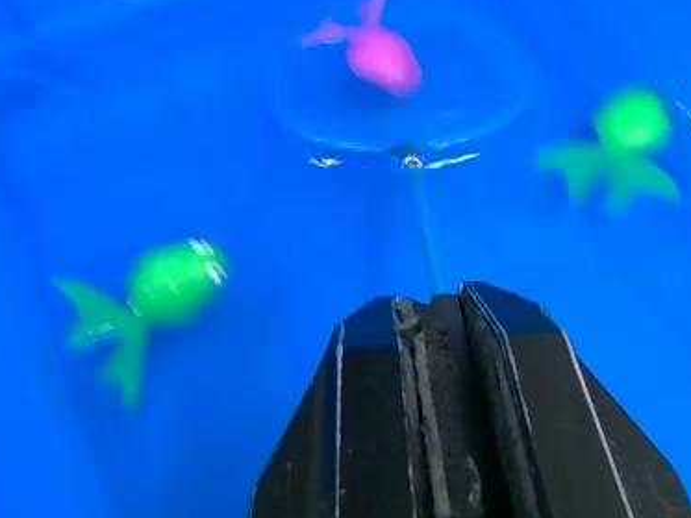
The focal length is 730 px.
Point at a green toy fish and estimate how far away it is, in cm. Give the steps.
Position in the image: (632, 126)
Edges: (537, 163), (665, 143)
Size in the image = √((665 − 537)² + (163 − 143)²) = 130 px
Actual size ≈ 3.4 cm
Distance = focal length × actual size ÷ size in the image = 730 × 3.4 ÷ 130 = 19.1 cm
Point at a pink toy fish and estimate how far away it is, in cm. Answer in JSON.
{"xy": [380, 58], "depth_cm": 20.0}
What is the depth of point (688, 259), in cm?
17.8
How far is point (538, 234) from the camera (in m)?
0.182
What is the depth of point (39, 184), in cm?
19.9
